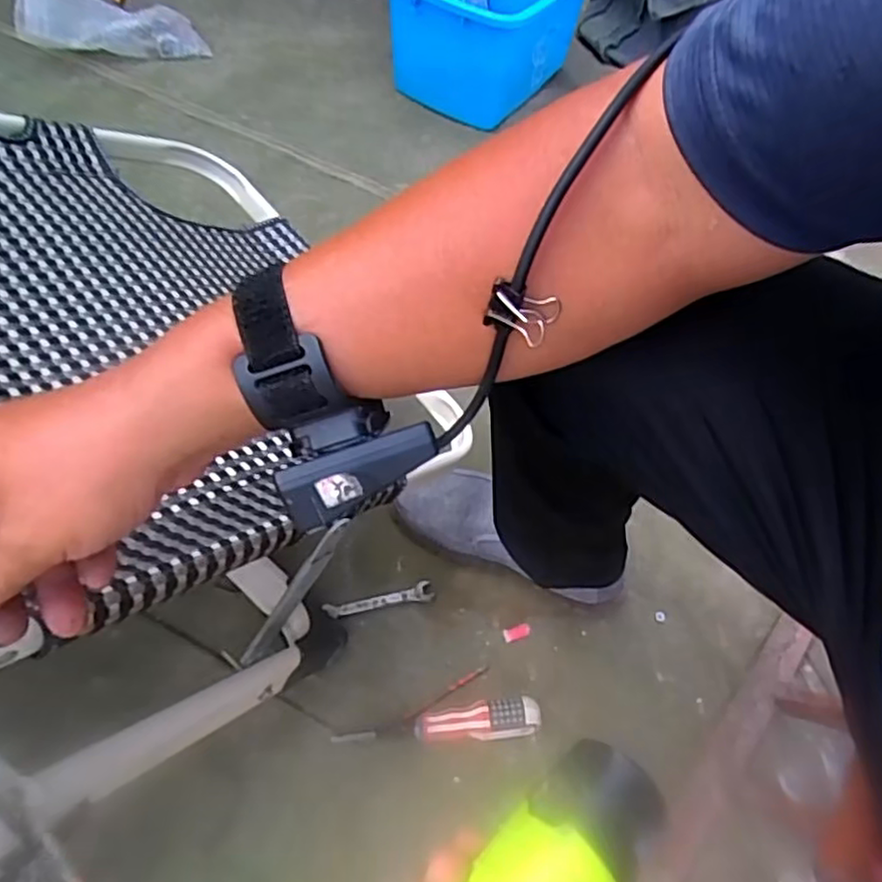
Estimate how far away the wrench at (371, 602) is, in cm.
69.6
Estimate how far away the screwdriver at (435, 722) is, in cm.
62.5
